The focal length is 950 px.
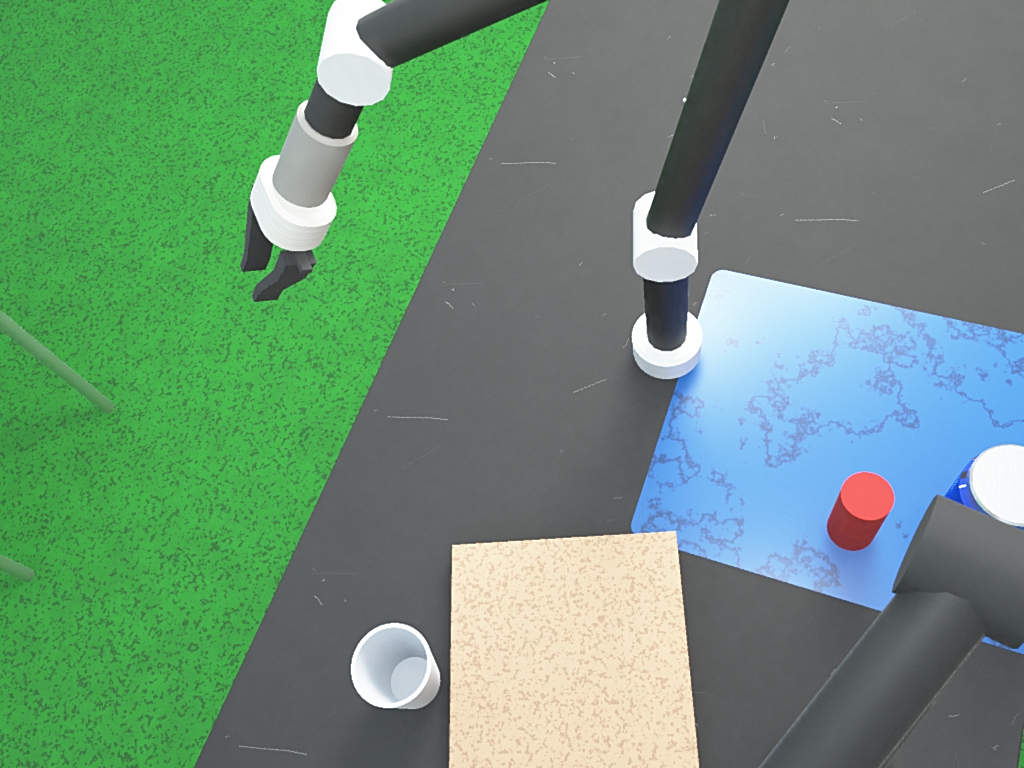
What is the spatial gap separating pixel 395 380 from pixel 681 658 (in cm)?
40.5

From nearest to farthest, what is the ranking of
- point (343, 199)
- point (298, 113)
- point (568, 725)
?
point (298, 113), point (568, 725), point (343, 199)

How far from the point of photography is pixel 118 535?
6.329ft

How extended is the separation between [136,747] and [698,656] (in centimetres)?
130.4

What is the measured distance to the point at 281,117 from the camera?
2388 mm

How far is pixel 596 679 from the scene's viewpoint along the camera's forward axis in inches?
32.06

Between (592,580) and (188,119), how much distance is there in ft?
6.59

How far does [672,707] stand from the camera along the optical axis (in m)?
0.80

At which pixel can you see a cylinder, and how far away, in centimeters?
[860, 511], 77.9 centimeters

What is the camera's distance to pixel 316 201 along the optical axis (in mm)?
783

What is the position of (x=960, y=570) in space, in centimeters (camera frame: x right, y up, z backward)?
(21.8, -9.1, -46.4)

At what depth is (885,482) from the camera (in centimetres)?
78.6

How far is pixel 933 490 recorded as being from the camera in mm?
863

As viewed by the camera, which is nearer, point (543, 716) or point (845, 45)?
point (543, 716)

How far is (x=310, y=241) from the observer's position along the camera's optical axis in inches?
31.68

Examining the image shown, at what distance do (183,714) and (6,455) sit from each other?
2.418 ft

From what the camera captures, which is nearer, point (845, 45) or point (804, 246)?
point (804, 246)

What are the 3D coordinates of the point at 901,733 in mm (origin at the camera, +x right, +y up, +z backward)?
(192, -172, -469)
